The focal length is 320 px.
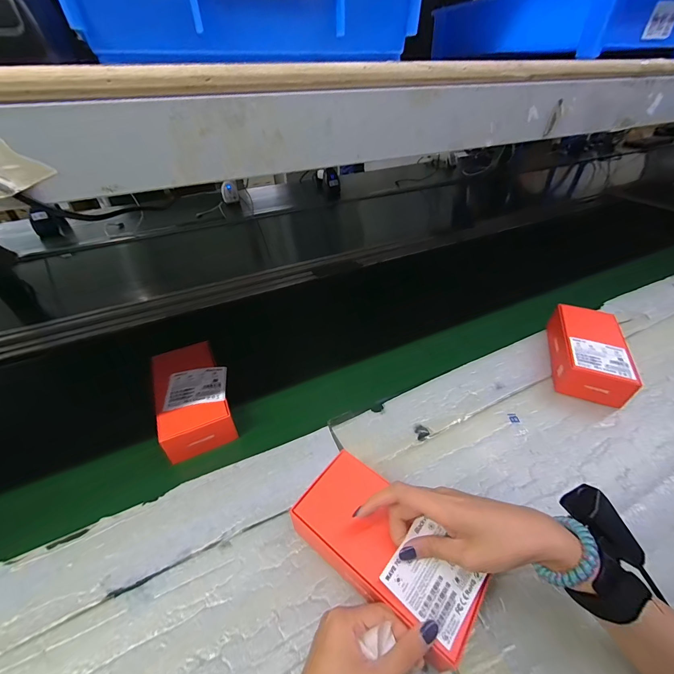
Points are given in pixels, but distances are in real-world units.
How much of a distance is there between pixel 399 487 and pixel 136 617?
0.284 m

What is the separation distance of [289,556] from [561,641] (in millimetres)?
272

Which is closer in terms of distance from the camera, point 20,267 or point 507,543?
point 507,543

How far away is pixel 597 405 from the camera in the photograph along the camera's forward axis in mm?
498

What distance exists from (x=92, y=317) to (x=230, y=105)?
686 millimetres

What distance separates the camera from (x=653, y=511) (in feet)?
1.262

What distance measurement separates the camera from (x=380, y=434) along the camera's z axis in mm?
458

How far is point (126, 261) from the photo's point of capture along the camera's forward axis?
1.230 m

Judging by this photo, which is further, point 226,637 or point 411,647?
point 226,637

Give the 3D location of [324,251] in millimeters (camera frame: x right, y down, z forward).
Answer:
(-59, -414, 1526)

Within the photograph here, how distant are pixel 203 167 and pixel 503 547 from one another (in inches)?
14.42

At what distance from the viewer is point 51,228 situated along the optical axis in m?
1.067

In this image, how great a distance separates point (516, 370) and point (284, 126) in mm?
523

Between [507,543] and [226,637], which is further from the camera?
[226,637]

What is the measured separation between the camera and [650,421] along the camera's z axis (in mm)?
478

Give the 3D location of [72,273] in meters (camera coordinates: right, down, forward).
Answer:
(-0.943, -0.226, 1.131)

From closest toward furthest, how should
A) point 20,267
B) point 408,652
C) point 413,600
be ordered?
point 408,652 < point 413,600 < point 20,267

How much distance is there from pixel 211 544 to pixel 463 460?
0.327 m

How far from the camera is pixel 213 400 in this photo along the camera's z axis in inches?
17.62

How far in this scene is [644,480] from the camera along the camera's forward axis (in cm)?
41.3

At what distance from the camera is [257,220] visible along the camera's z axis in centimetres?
133.1

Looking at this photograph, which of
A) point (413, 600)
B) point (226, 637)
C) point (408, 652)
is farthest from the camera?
point (226, 637)

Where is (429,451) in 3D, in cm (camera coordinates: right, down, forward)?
(12.8, 15.8, 43.6)
